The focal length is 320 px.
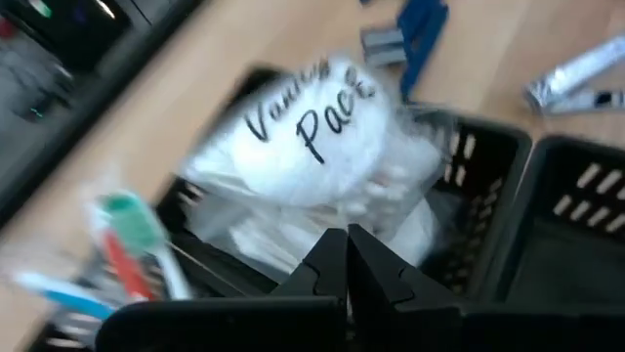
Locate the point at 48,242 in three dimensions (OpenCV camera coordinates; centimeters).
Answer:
(-21.2, 5.0, 24.8)

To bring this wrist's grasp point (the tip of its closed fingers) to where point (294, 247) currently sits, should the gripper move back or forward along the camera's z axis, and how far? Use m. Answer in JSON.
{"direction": "forward", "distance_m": 0.025}

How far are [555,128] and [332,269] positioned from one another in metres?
0.181

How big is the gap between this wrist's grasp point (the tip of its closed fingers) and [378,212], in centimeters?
2.8

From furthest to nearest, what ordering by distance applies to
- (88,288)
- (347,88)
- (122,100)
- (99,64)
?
(99,64), (122,100), (88,288), (347,88)

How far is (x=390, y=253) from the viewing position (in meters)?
0.080

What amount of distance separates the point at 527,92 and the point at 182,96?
266 mm

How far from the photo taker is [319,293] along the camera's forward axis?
61mm

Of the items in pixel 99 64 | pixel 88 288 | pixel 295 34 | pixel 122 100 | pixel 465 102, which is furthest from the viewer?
pixel 99 64

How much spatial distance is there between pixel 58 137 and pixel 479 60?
35.5cm

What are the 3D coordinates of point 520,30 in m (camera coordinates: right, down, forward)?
(0.143, -0.103, 0.217)

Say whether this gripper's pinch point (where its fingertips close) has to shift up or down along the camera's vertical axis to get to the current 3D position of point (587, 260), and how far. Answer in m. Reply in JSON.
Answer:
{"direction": "down", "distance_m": 0.019}

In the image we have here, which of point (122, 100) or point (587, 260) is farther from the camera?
point (122, 100)

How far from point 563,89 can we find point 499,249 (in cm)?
13.3

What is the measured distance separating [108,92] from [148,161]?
10.1 centimetres

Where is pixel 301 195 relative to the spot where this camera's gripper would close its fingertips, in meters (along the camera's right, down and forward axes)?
(-0.015, -0.013, 0.007)

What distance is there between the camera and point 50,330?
14.4 cm

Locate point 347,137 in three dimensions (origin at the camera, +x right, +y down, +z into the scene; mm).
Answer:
(12, -16, 118)

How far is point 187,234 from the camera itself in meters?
0.158

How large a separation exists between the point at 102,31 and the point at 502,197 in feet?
8.360

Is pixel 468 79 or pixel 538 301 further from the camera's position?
pixel 468 79

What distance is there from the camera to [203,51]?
0.995 feet

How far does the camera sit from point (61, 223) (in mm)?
253

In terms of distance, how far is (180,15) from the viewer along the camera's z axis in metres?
0.327

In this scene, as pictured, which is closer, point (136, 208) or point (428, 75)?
point (136, 208)

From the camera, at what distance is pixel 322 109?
0.385ft

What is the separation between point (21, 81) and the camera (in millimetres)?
2116
